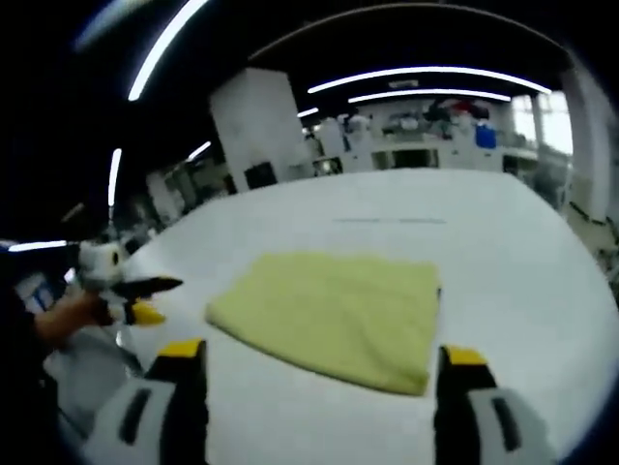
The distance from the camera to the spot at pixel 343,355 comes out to 21.6 centimetres.
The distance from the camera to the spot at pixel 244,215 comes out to 87.7 centimetres.
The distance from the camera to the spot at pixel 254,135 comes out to 256.1 centimetres.
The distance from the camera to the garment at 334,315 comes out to 27.2 centimetres.
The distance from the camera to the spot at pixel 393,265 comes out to 32.3 centimetres.
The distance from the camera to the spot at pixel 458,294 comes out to 23.7 centimetres.
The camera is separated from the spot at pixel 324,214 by 62.2 centimetres.
